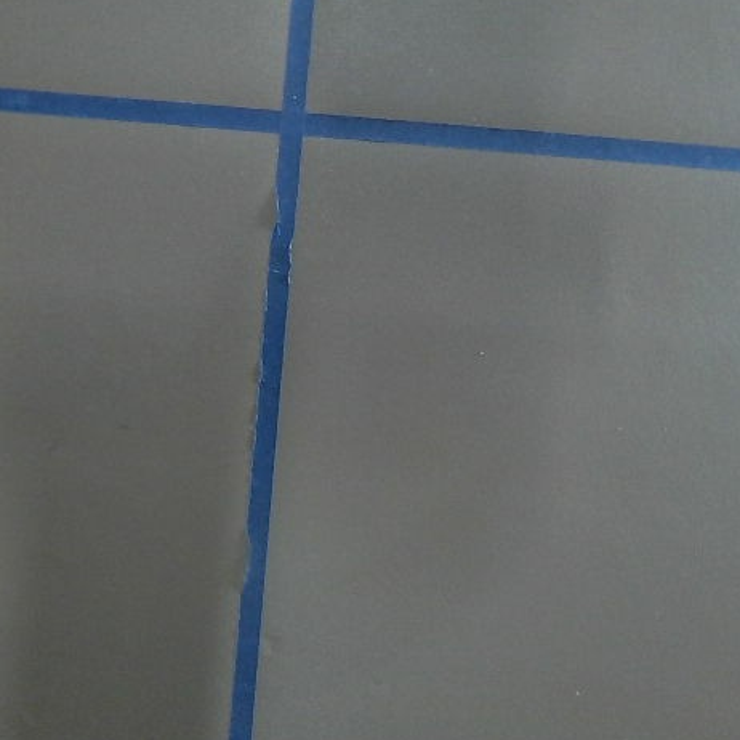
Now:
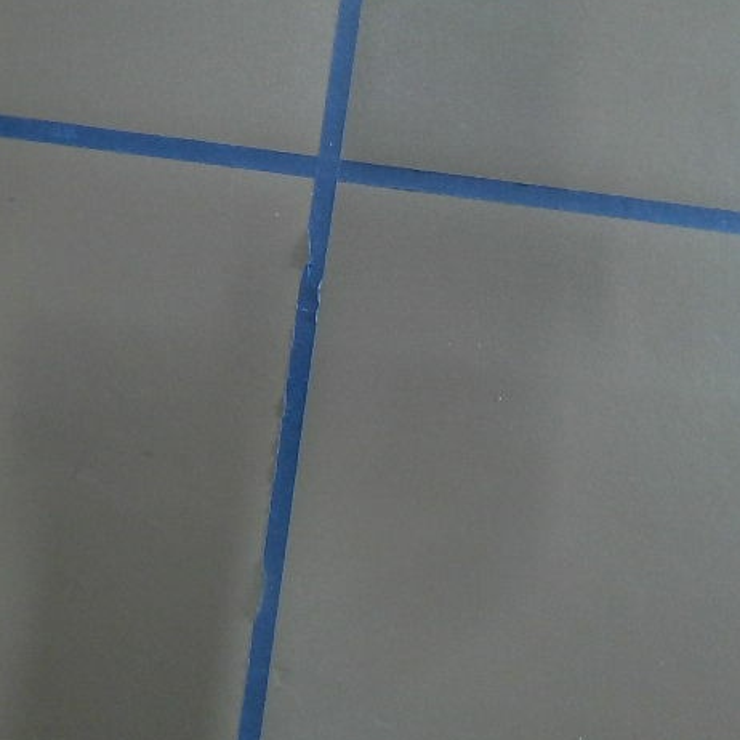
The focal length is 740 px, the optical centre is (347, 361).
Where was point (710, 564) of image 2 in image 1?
[704, 512]
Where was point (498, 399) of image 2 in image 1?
[480, 354]
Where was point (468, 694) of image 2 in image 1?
[462, 654]
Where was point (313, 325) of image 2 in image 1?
[285, 287]
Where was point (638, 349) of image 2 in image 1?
[622, 296]
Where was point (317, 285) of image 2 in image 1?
[288, 246]
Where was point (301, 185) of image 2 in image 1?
[266, 141]
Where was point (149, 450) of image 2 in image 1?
[125, 424]
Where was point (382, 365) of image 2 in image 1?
[358, 325]
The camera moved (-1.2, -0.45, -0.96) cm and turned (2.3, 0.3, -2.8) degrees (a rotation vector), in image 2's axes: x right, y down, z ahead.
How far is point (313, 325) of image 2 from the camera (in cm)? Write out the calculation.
In image 1: (285, 287)
Lens distortion: small
With the camera's turn undone = (285, 287) rotated by (-2.3, -0.3, 2.8) degrees = (284, 314)
Parallax in x = 284 - 313 = -29 px
Pixels from centre = 284 - 347 = -63 px
Depth = (focal length * move right - pixels from centre * move ahead) / parallax = (740 * (-1.2) - (-63) * (-0.96)) / (-29) = (-888 - 60.48) / (-29) = -948.48 / (-29) = 32.7 cm
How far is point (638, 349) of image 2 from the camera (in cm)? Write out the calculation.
In image 1: (622, 296)
Lens distortion: small
With the camera's turn undone = (622, 296) rotated by (-2.3, -0.3, 2.8) degrees = (619, 339)
Parallax in x = 619 - 638 = -19 px
Pixels from centre = 619 - 347 = 272 px
Depth = (focal length * move right - pixels from centre * move ahead) / parallax = (740 * (-1.2) - 272 * (-0.96)) / (-19) = (-888 - (-261.12)) / (-19) = -626.88 / (-19) = 33.0 cm
